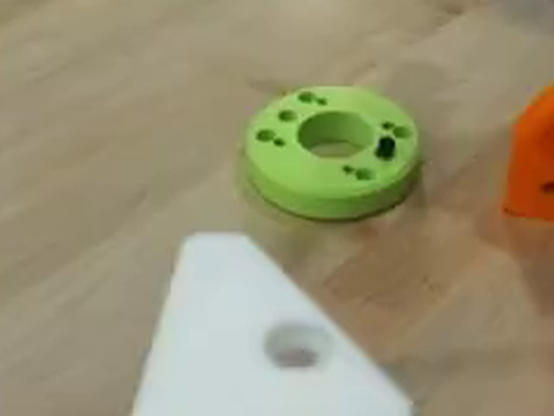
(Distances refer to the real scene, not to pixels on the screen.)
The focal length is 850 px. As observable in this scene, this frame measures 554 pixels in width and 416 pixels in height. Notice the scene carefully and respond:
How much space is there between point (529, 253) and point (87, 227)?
0.685 feet

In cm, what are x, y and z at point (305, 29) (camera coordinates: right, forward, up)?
(1.9, 54.8, 11.6)

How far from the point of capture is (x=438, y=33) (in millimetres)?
543

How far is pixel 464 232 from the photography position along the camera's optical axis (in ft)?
1.336

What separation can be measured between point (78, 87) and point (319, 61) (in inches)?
5.51

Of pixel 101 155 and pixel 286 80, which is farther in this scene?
pixel 286 80

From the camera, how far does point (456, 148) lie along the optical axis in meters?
0.455

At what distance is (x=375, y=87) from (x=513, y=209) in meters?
0.128

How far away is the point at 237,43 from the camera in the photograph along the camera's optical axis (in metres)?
0.537

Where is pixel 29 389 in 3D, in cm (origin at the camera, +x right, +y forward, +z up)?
(-9.4, 35.5, -6.9)

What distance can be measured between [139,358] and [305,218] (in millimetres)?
104

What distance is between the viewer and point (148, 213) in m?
0.425

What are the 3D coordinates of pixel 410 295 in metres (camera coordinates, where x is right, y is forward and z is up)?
(0.060, 0.379, -0.039)

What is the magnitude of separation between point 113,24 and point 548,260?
0.317 m

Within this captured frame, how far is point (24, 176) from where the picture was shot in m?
0.449

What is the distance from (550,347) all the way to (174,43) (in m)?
0.303

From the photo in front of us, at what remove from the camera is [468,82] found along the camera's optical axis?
1.639 ft

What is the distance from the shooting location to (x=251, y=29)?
54.9 cm

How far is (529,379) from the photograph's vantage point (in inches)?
13.52
